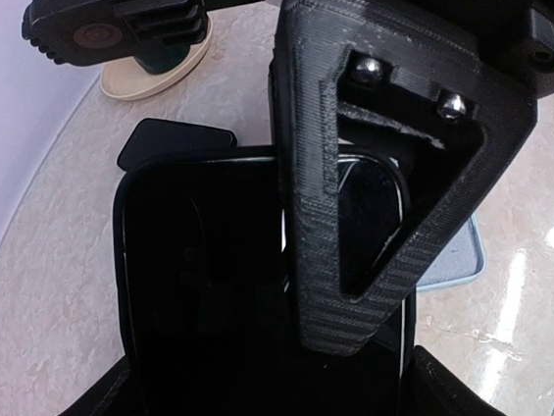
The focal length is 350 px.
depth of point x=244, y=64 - 0.425 metres
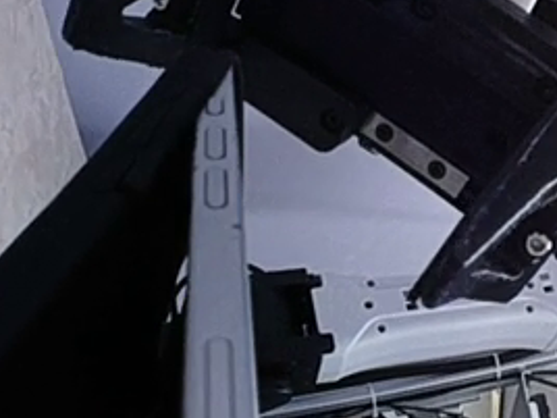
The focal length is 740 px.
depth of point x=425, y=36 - 0.200 metres
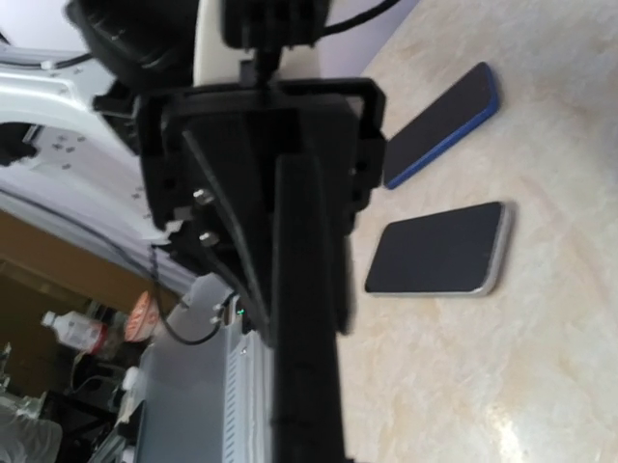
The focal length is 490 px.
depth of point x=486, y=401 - 0.278 metres
